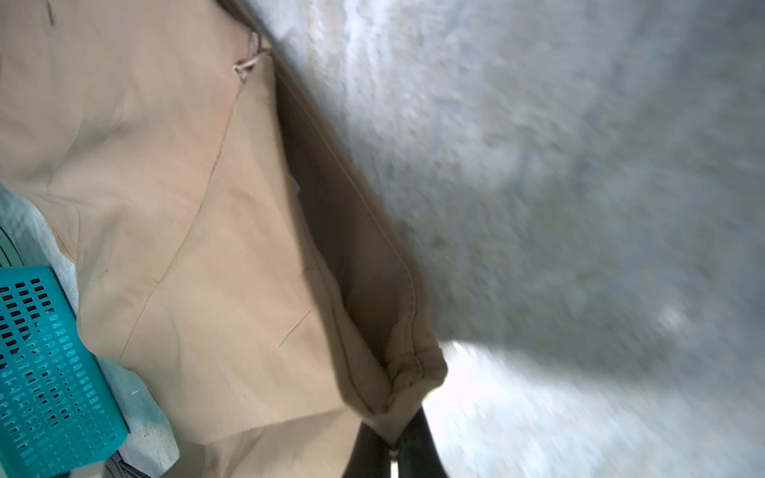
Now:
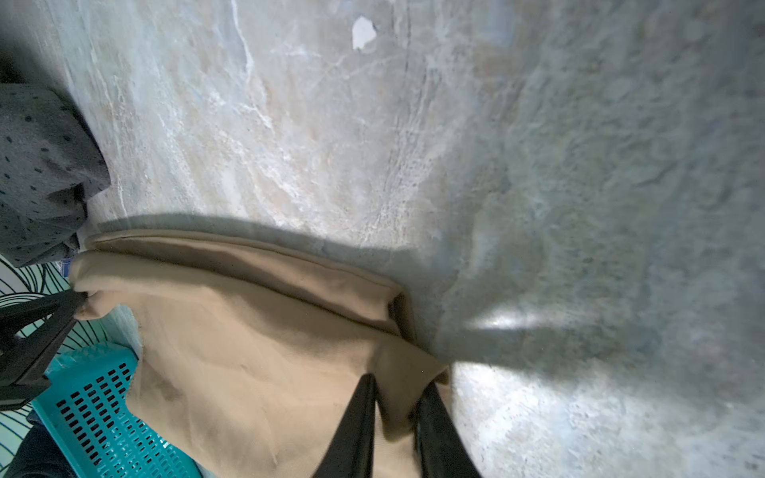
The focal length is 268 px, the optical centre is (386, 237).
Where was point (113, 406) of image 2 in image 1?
[14, 320]
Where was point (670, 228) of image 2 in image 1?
out of view
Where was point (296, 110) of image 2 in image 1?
out of view
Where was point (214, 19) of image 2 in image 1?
out of view
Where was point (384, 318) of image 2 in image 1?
moved
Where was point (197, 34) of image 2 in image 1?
out of view
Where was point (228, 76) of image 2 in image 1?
out of view
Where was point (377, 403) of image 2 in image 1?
moved
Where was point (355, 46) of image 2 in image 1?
out of view
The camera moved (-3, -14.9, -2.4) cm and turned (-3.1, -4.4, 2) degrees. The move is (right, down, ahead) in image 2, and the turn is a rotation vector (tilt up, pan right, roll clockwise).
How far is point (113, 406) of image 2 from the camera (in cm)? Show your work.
Match in image 1: (14, 320)
Lens distortion: small, but non-square pixels can throw off triangulation
Estimated depth ≈ 42.0 cm
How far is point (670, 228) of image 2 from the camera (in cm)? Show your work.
Match in image 1: out of view, so can't triangulate
Estimated depth ≈ 5.8 cm
